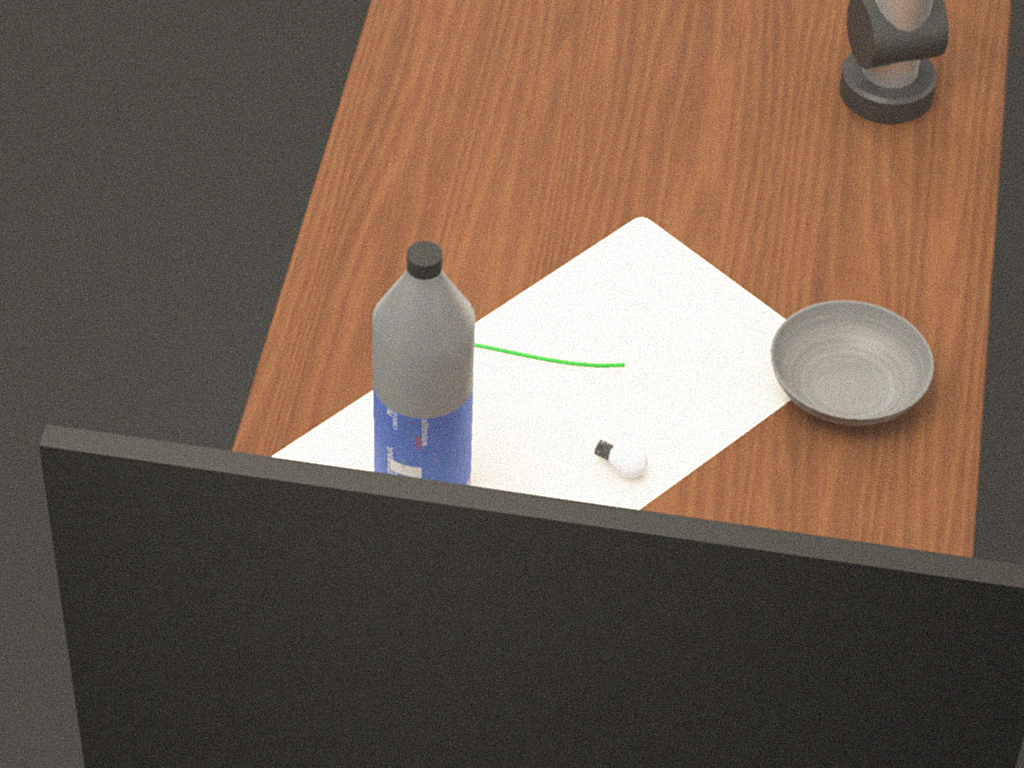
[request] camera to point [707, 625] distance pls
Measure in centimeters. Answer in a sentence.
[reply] The distance between the camera and point [707, 625] comes out to 198 cm.
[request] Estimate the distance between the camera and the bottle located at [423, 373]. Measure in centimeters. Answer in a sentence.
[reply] The distance from the camera to the bottle located at [423, 373] is 240 cm.
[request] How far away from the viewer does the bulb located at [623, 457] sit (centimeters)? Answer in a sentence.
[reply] The estimated depth of the bulb located at [623, 457] from the camera is 259 cm.
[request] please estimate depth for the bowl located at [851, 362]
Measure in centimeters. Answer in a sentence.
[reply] The z-distance from the camera to the bowl located at [851, 362] is 271 cm.
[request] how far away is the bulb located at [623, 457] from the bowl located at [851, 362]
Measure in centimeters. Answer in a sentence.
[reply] Taking depth into account, the bowl located at [851, 362] and the bulb located at [623, 457] are 27 cm apart.
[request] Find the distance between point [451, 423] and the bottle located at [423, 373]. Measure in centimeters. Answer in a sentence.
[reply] The segment joining point [451, 423] and the bottle located at [423, 373] has a length of 8 cm.
